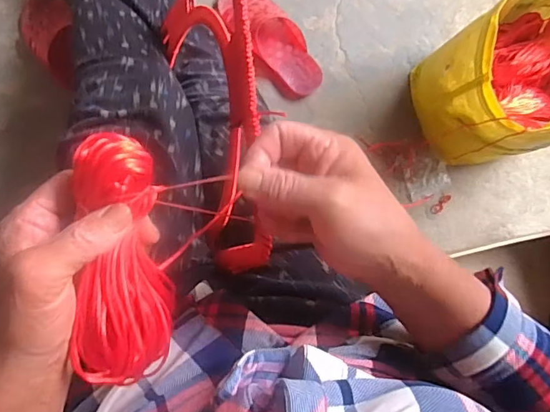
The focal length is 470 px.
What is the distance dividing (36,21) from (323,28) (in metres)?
0.49

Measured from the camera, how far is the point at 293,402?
278 millimetres

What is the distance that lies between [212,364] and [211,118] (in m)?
0.29

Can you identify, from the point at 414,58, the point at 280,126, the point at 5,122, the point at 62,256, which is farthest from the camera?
the point at 414,58

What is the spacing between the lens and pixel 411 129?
2.743 feet

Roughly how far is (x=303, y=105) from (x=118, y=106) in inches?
16.10

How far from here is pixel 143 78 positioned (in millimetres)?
521

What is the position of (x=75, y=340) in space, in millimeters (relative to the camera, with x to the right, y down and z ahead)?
(-118, 79, 276)

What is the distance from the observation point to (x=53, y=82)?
2.406ft

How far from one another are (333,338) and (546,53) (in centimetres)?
61.6

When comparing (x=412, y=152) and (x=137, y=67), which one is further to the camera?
(x=412, y=152)

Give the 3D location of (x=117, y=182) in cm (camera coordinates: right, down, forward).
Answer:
(-8.8, -1.3, 25.7)

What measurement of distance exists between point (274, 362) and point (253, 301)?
0.07 metres

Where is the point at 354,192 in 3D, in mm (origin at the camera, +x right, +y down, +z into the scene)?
(47, -9, 280)

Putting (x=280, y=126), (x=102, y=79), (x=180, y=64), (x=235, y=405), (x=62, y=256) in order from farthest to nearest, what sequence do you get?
(x=180, y=64) > (x=102, y=79) > (x=280, y=126) > (x=235, y=405) > (x=62, y=256)

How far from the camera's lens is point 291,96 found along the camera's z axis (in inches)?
32.39

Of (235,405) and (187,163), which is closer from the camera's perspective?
(235,405)

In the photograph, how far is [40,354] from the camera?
255mm

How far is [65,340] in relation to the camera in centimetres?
27.0

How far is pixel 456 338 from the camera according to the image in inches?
12.50

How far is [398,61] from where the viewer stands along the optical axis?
2.807 feet

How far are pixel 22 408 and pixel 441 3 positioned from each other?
90.4 cm

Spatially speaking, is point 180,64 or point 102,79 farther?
point 180,64
